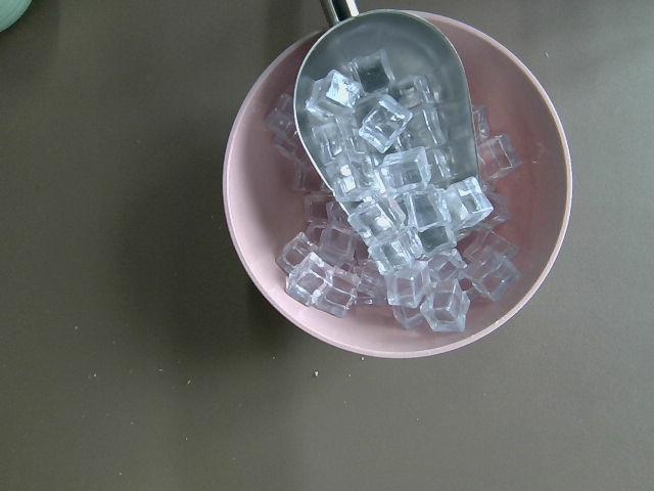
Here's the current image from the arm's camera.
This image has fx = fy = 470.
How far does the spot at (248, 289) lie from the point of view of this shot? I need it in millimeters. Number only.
366
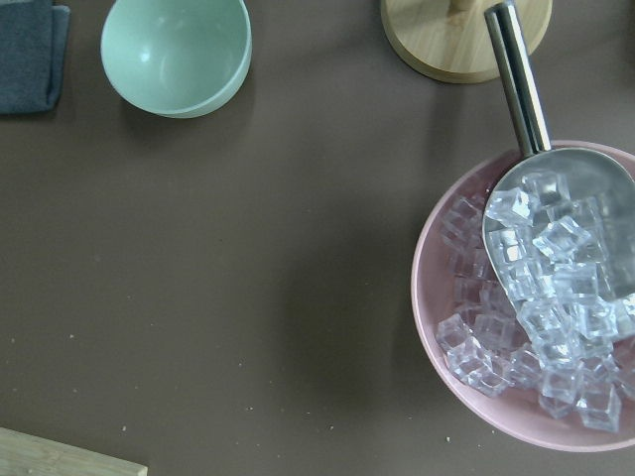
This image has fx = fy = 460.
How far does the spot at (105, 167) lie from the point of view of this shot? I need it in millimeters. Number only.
451
